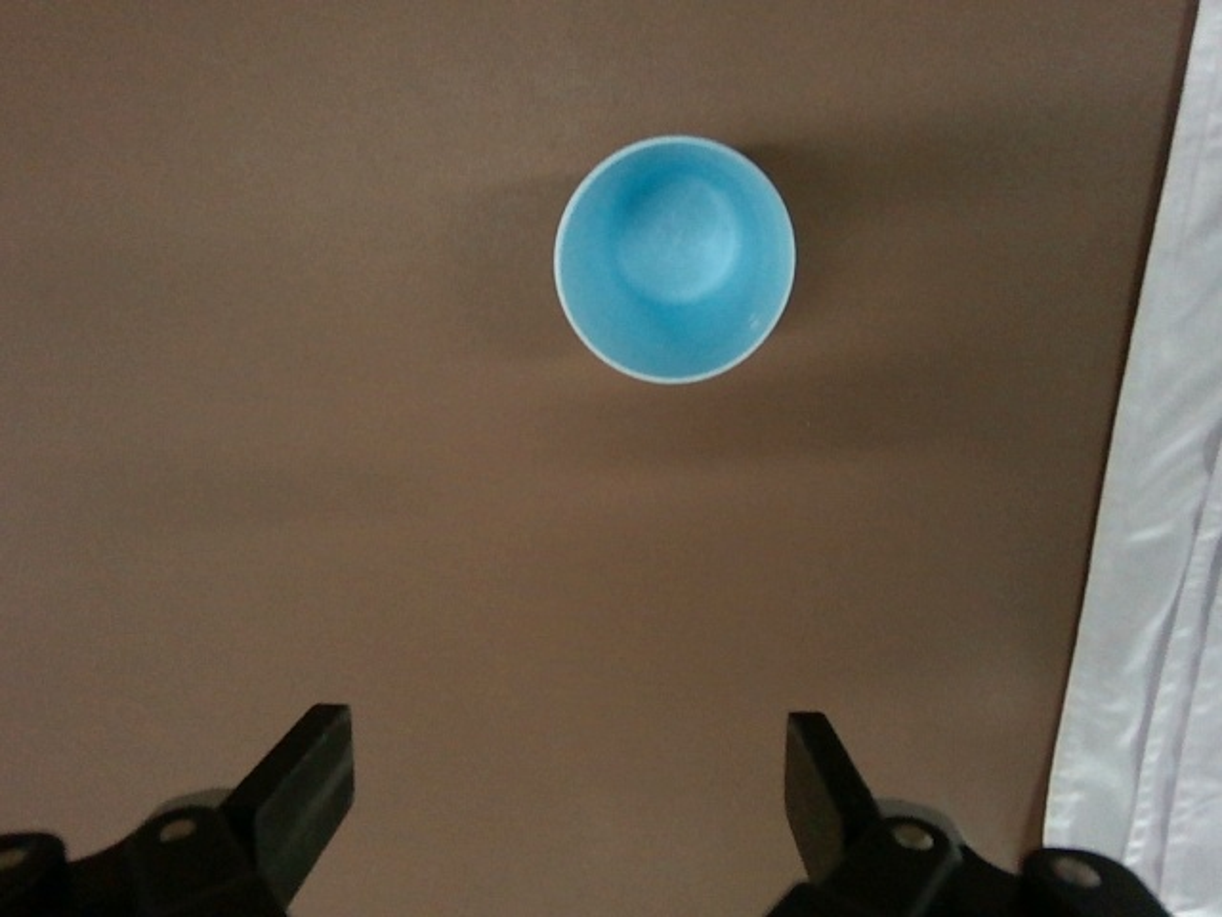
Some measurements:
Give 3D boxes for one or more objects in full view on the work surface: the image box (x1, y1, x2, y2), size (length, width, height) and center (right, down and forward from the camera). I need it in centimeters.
- light blue cup: [554, 136, 794, 384]; [7.9, 7.6, 7.5]; [2.4, -7.7, 27.8] cm

